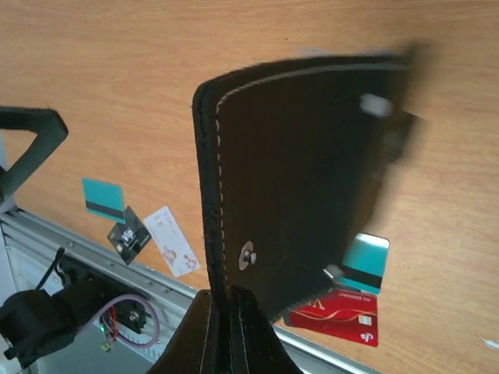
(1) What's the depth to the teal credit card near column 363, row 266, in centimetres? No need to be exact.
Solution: 29 centimetres.
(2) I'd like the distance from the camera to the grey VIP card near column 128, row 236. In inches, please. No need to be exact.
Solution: 19 inches.
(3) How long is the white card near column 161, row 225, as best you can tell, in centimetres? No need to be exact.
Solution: 8 centimetres.
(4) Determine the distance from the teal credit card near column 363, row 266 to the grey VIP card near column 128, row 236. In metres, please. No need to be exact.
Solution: 0.31 metres.
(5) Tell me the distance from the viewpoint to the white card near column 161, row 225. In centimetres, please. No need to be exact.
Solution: 43 centimetres.
